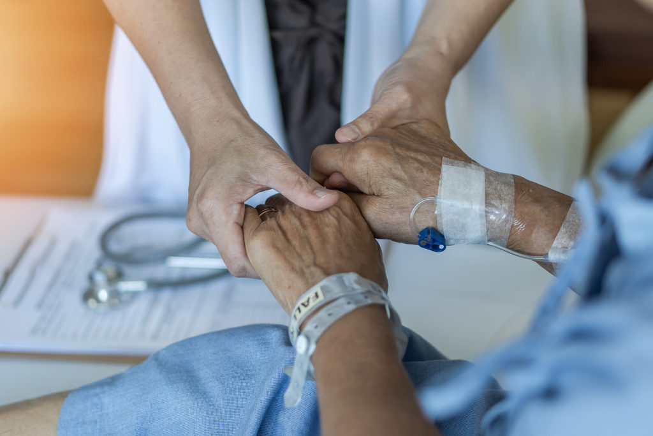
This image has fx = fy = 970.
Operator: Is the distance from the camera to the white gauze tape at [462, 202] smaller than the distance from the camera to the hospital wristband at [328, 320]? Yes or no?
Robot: no
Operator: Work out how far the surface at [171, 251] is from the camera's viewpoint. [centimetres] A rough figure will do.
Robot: 106 centimetres
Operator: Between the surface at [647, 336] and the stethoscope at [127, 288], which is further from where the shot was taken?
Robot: the stethoscope at [127, 288]
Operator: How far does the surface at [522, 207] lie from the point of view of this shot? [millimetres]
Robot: 778 millimetres
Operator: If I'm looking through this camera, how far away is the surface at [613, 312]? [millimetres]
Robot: 522 millimetres
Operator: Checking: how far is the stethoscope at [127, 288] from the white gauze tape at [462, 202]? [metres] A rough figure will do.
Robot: 0.40 metres
